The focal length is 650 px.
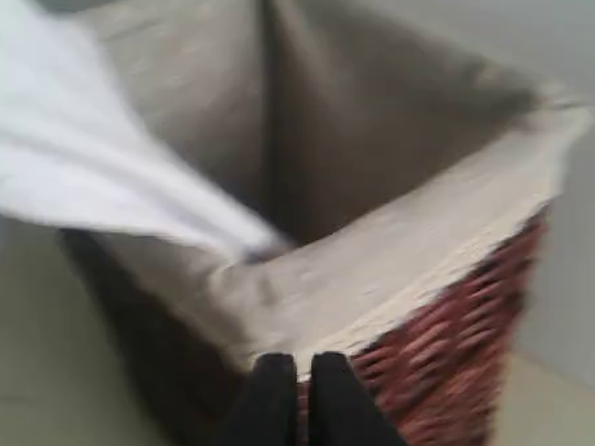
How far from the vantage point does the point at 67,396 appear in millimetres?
629

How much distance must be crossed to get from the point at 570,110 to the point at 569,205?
0.18 metres

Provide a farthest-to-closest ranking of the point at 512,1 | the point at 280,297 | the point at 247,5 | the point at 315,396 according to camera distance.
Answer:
the point at 247,5, the point at 512,1, the point at 280,297, the point at 315,396

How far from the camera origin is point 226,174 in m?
0.59

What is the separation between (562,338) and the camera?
1.989ft

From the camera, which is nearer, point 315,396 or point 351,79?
point 315,396

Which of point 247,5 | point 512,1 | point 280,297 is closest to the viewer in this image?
point 280,297

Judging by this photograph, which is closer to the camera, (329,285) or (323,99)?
(329,285)

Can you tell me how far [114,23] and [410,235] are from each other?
28.5 cm

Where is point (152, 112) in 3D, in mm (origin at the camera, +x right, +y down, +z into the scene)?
(-111, -85, 500)

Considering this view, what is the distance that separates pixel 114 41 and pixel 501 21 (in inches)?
10.53

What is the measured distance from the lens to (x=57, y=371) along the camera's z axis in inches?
25.59

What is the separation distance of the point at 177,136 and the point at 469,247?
30.9cm

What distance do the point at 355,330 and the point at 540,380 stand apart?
0.42 metres

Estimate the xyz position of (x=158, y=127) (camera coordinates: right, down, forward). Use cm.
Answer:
(-10.9, -7.5, 51.0)

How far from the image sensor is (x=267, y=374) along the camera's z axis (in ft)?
0.35

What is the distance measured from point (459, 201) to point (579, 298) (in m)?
0.34

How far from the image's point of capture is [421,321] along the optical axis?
32.2 cm

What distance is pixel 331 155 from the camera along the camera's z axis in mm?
560

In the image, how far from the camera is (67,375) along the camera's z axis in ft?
2.12

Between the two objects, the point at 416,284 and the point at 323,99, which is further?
the point at 323,99

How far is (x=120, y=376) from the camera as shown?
0.64 meters

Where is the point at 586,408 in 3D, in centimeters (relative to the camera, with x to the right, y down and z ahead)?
(26.6, 17.1, 60.5)
